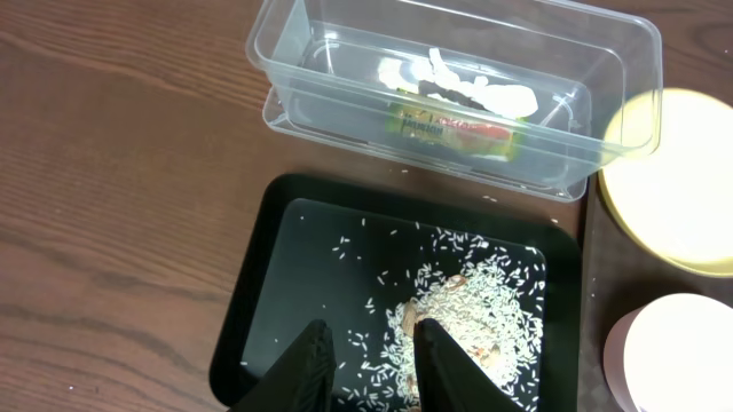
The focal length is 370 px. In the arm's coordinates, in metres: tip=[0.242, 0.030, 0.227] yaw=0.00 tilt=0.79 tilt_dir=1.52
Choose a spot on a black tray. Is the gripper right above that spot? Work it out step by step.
Black tray: at (314, 210)
Going straight down, the gripper lands at: (352, 337)
Offset right in the picture ≈ -0.038 m
Offset up in the picture ≈ 0.113 m
Picture right, in the arm's axes = (cos(yaw), sin(yaw)) = (cos(0.00), sin(0.00)) = (1.000, 0.000)
Picture up, in the arm's axes = (-sin(yaw), cos(yaw)) = (0.000, 1.000)
Move = offset right × picture right + offset up × picture up = -0.038 × (1.000, 0.000) + 0.113 × (0.000, 1.000) = (-0.038, 0.113) m
Goal = tip + move = (0.242, 0.030) + (-0.038, 0.113) = (0.204, 0.143) m
Distance to move = √((-0.038)² + 0.113²) = 0.119 m
Lined up (within 0.02 m)? 0.119 ≥ 0.02, so no
